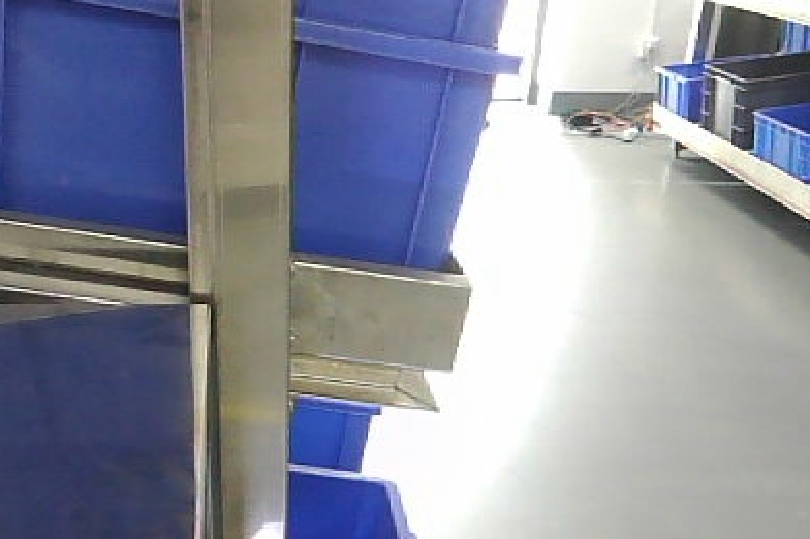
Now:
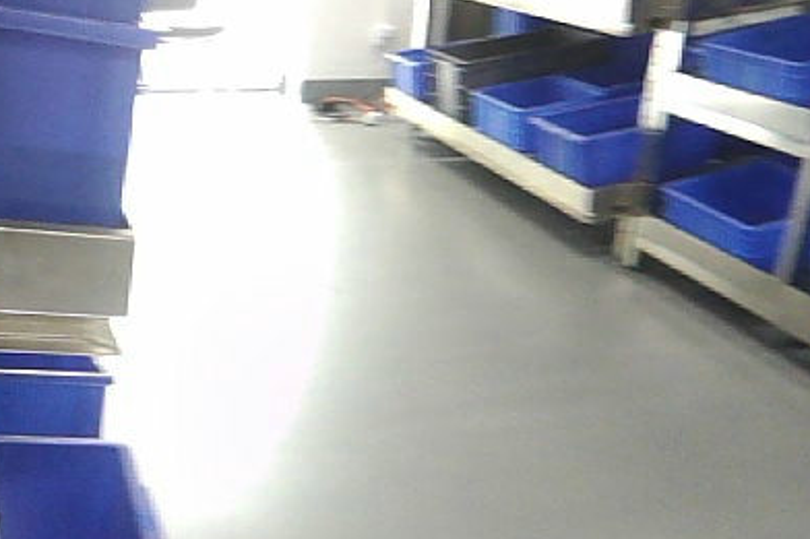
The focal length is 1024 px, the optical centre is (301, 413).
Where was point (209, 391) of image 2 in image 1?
[448, 417]
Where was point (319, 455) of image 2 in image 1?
[565, 500]
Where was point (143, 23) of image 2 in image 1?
[499, 47]
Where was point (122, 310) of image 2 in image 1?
[444, 365]
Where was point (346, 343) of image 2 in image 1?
[597, 379]
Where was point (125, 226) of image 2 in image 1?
[457, 270]
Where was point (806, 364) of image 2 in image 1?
out of view
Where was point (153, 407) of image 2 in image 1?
[390, 430]
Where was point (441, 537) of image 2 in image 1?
out of view
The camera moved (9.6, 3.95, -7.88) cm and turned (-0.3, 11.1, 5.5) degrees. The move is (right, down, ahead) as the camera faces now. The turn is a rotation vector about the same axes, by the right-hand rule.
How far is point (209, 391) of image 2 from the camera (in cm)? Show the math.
Same point in image 1: (448, 417)
Lens distortion: small
Without the rotation = (448, 417) rotated by (0.3, -11.1, -5.5) degrees = (248, 407)
Disparity in x = 248 - 209 = 39 px
Pixels from centre = 248 - 301 = -53 px
Depth = (focal length * move right - pixels from centre * move ahead) / disparity = (1024 * 9.6 - (-53) * (-7.88)) / 39 = (9830.4 - 417.64) / 39 = 9412.76 / 39 = 241.4 cm
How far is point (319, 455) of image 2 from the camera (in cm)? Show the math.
Same point in image 1: (565, 500)
Lens distortion: small
Without the rotation = (565, 500) rotated by (0.3, -11.1, -5.5) degrees = (368, 476)
Disparity in x = 368 - 319 = 49 px
Pixels from centre = 368 - 301 = 67 px
Depth = (focal length * move right - pixels from centre * move ahead) / disparity = (1024 * 9.6 - 67 * (-7.88)) / 49 = (9830.4 - (-527.96)) / 49 = 10358.36 / 49 = 211.4 cm
